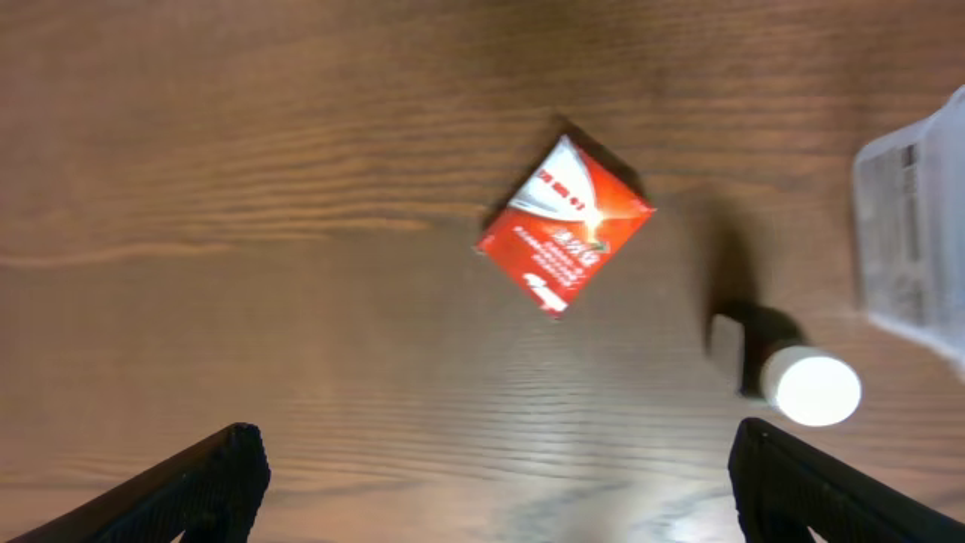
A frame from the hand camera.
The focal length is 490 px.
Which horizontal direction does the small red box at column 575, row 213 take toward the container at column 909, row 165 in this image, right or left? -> right
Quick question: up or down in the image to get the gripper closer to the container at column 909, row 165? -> up
